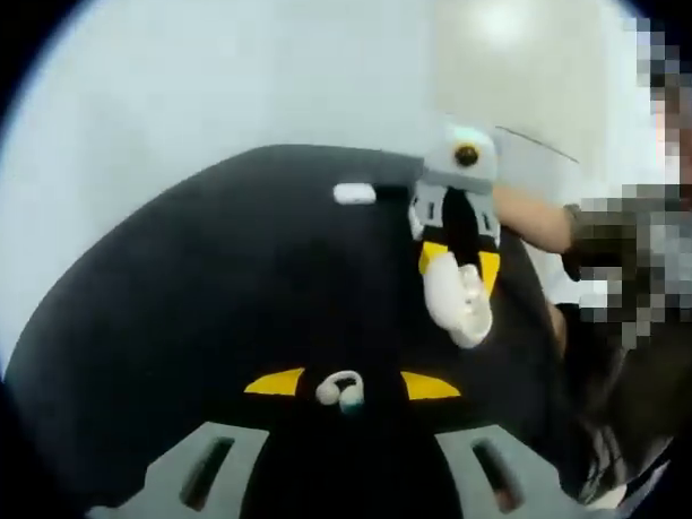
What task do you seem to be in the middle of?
Handling earbuds and their case
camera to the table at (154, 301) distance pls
Estimated at 169 mm.
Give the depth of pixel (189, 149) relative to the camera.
Its depth is about 452 mm.
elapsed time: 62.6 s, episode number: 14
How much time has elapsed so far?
The elapsed time is 62.6 seconds.
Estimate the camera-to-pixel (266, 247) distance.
Somewhere near 238 mm.
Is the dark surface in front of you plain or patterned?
It looks plain, with no obvious pattern.
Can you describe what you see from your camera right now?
I'm looking at a dark surface with a rounded edge, with my own yellow-tipped gripper fingers at the bottom of the view and a small white earbud-like object between them. Another gripper with yellow tips, held out by a person on the right, has an open white case, and a small white object lies farther back on the surface. The wall and floor behind are pale.
